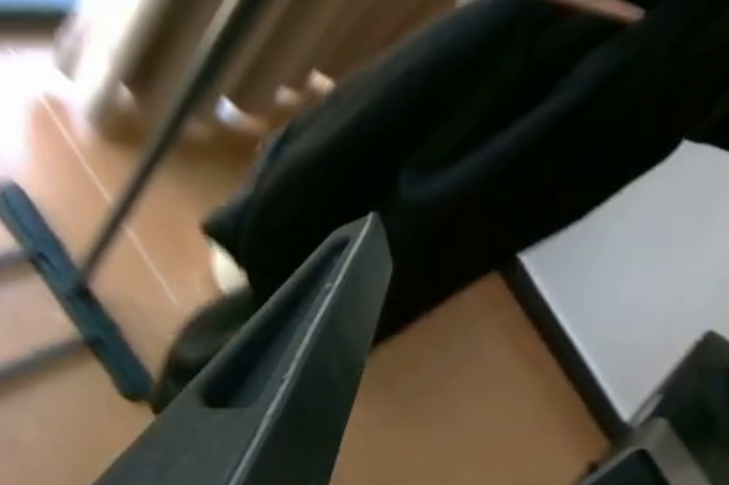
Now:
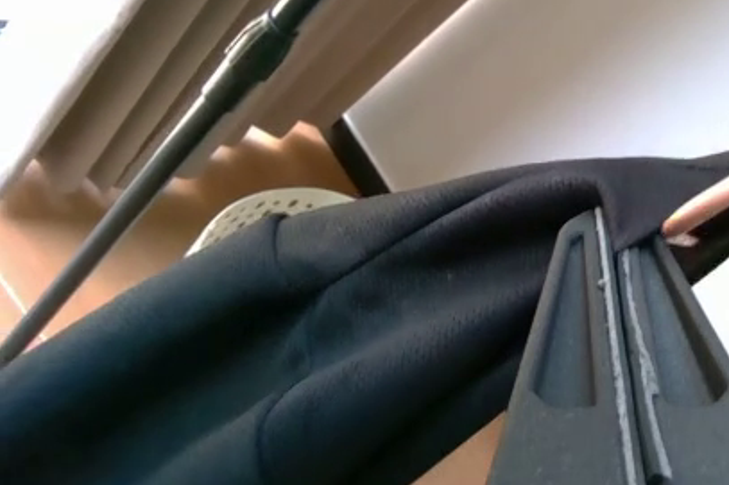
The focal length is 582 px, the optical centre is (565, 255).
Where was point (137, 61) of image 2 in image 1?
out of view
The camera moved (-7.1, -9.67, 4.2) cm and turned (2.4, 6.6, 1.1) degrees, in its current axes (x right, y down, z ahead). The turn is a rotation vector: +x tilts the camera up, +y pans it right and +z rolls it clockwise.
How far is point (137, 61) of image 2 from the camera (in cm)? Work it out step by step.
Match in image 1: out of view, so can't triangulate
Depth by eye ≈ 83.0 cm
